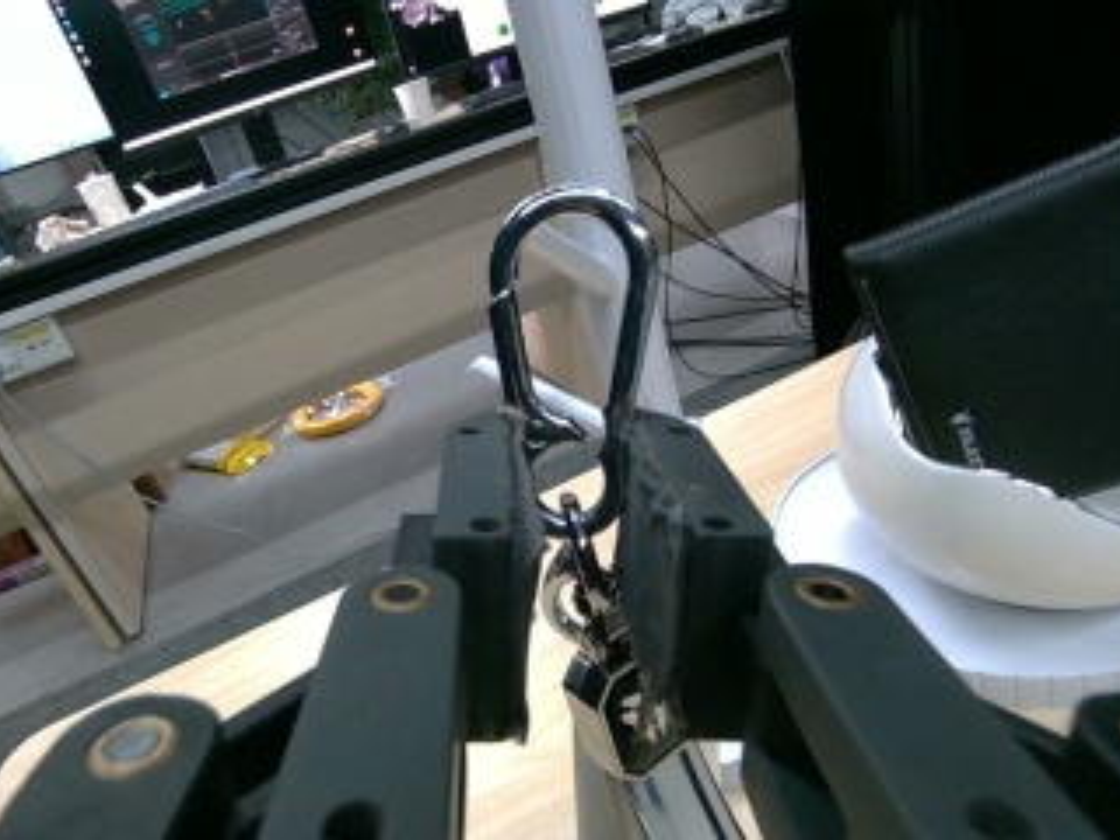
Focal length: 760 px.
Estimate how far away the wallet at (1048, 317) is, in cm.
26.4
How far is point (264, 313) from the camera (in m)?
1.485
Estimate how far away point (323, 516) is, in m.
1.859
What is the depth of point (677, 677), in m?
0.082
